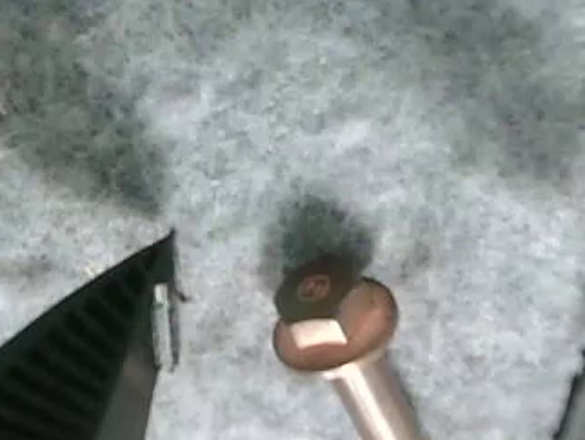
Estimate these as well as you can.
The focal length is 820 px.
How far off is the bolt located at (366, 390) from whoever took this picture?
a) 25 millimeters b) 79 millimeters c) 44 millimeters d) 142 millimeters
d) 142 millimeters
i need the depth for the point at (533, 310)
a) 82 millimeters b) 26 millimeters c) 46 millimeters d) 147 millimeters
d) 147 millimeters
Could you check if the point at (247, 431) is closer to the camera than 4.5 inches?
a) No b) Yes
a) No
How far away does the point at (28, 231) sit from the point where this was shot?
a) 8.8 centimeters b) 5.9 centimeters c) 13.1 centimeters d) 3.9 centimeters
c) 13.1 centimeters
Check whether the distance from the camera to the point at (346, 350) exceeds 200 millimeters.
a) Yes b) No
b) No
